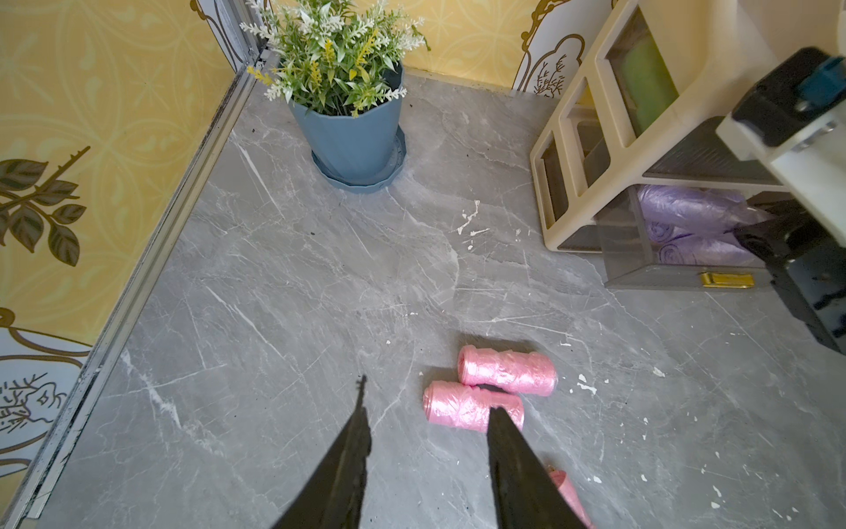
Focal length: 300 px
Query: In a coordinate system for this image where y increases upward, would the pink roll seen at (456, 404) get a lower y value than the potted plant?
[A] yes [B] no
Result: [A] yes
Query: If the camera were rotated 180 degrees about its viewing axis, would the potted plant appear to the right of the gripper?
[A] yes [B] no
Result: [A] yes
